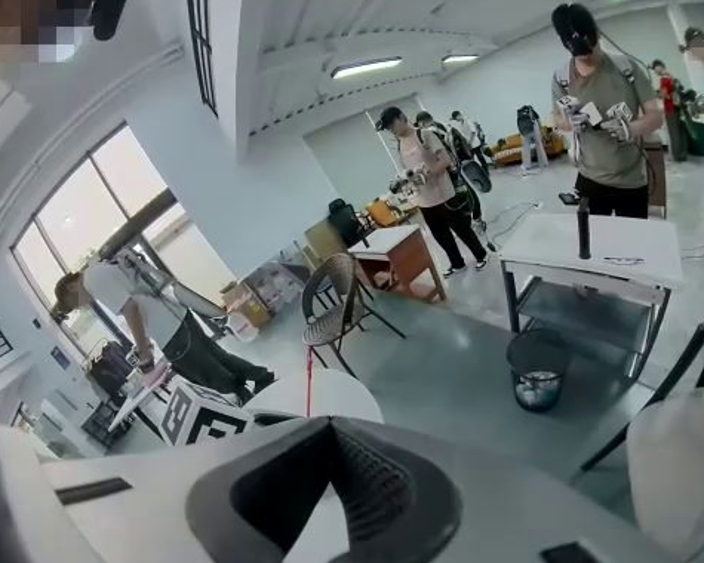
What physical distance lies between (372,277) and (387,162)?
11.737 ft

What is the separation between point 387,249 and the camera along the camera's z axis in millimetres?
1713

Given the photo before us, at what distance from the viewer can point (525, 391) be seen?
2.395 feet

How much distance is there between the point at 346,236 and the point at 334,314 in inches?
115.15

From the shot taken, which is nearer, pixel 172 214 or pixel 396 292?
pixel 396 292

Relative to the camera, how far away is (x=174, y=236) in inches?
127.92

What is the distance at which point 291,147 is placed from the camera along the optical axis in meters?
3.67

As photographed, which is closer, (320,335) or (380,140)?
(320,335)

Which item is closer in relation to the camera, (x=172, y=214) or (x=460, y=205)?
(x=460, y=205)

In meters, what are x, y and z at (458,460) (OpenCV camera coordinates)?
(0.041, 0.064, 0.063)

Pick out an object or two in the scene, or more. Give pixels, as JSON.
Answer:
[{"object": "stick", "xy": [310, 380]}]

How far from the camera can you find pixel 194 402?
166mm

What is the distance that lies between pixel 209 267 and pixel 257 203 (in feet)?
4.62

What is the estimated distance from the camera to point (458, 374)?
105.6 cm

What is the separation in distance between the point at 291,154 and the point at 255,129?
0.74m

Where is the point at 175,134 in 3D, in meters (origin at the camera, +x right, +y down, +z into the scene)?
(-2.812, -2.534, 2.766)

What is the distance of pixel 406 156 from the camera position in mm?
1890

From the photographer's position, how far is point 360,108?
415.6 cm
